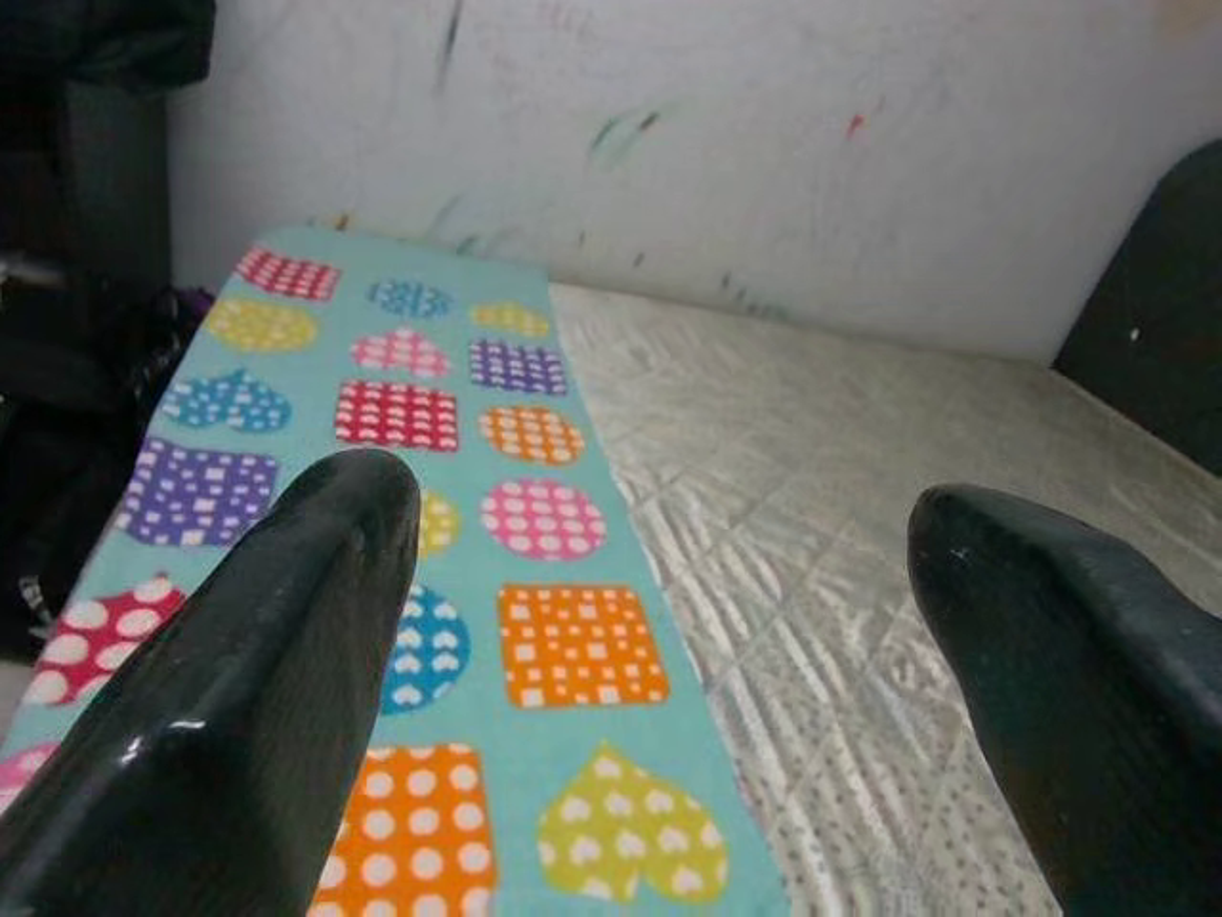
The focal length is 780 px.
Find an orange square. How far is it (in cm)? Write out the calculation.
Pixel: (579, 644)
Edge pixels: (502, 647), (653, 640)
Apparent size = √((653 − 502)² + (647 − 640)²) = 151 px
Physical size ≈ 13.3 cm
Distance from the camera = focal length × physical size / apparent size = 780 × 13.3 / 151 = 68.7 cm
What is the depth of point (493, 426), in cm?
92.8
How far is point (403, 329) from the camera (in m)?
1.08
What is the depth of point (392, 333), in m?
1.05
